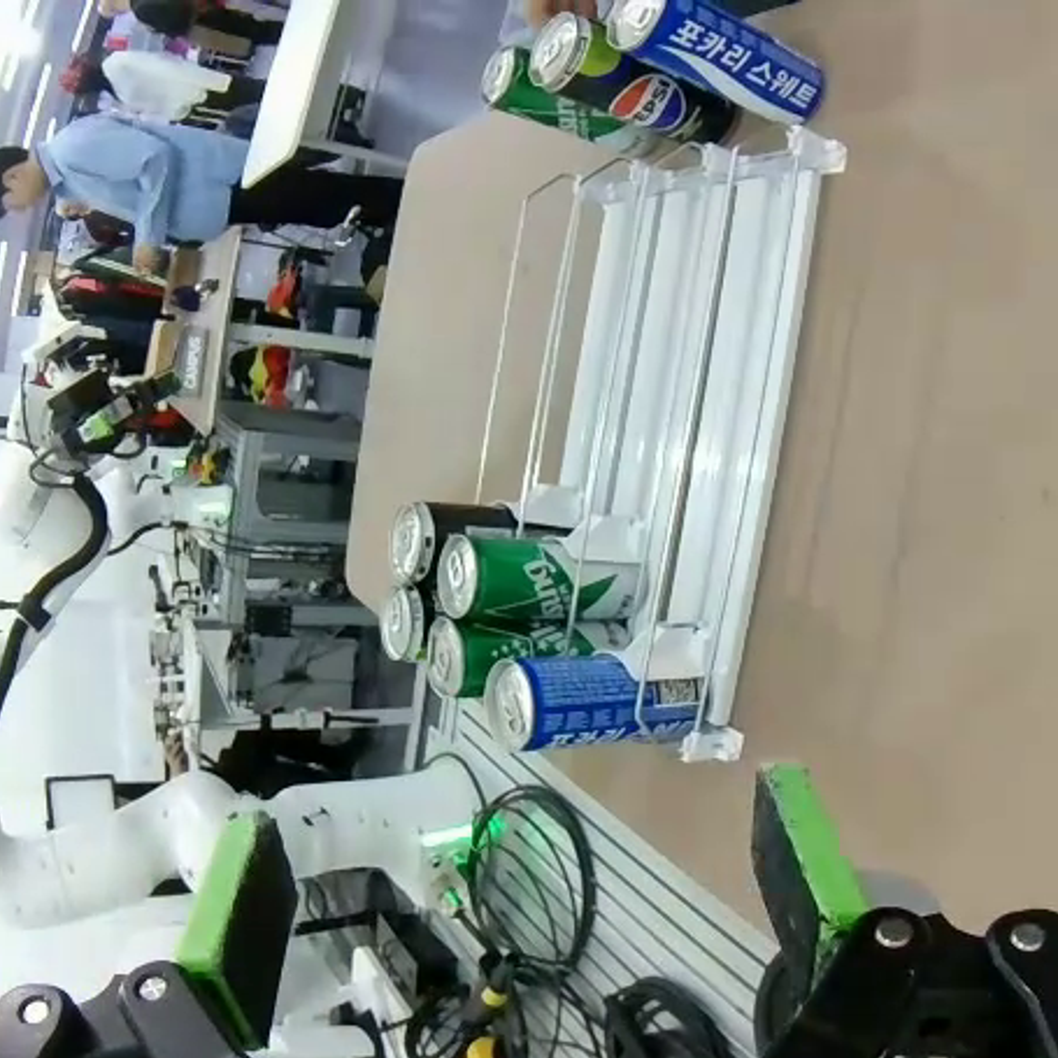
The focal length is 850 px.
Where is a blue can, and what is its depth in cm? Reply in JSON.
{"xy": [545, 703], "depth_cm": 44.8}
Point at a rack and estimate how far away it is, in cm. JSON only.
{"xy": [684, 366], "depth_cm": 55.2}
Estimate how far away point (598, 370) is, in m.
0.631
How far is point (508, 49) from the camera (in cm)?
53.0
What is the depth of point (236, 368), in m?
4.050
